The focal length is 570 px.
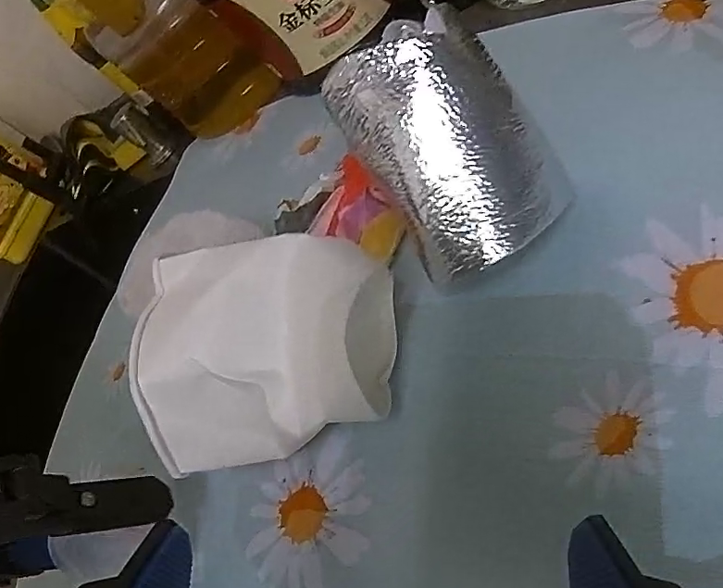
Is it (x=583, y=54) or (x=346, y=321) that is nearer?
(x=346, y=321)

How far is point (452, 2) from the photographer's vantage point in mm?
313

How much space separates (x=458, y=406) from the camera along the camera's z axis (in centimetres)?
18.3

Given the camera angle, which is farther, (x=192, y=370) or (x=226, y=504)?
(x=226, y=504)

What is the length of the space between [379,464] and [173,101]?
34.3 centimetres

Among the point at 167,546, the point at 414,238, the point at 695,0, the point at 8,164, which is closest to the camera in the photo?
the point at 167,546

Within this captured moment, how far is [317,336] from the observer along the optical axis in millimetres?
174

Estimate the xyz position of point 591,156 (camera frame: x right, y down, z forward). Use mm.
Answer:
(87, -55, 202)

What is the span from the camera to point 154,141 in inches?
19.13

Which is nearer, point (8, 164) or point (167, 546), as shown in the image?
point (167, 546)

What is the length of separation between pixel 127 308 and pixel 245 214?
0.121 m

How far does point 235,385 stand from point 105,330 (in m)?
0.257

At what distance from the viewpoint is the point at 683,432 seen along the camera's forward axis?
0.440 ft

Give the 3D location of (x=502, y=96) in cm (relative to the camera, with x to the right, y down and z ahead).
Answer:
(4.5, -6.5, 17.3)

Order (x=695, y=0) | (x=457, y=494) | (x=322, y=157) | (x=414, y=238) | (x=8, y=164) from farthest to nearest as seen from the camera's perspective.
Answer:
(x=8, y=164) → (x=322, y=157) → (x=695, y=0) → (x=414, y=238) → (x=457, y=494)

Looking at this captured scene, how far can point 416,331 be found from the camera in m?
0.211

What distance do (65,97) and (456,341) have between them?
2.233ft

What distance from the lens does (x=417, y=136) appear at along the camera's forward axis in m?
0.174

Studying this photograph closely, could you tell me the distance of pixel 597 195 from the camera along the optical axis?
0.630ft

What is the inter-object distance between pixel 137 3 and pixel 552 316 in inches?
13.66

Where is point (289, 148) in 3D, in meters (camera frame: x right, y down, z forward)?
(-0.045, -0.092, 0.349)

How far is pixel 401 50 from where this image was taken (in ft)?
0.557

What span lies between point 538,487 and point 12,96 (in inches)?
32.68
